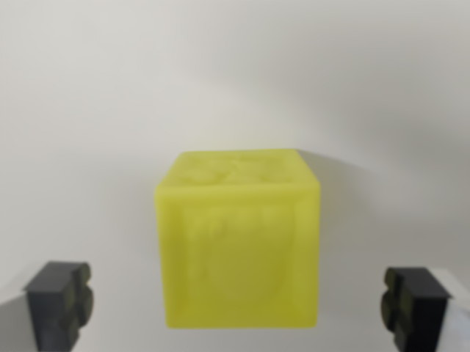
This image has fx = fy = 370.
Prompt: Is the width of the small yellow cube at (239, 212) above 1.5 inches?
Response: yes

